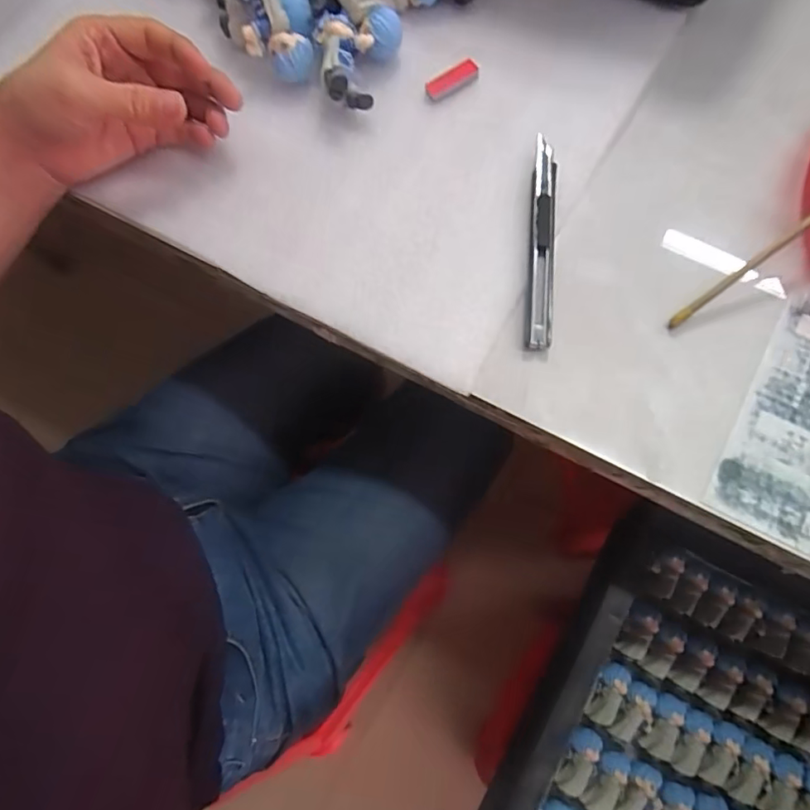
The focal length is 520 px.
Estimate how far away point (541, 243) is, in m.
0.309
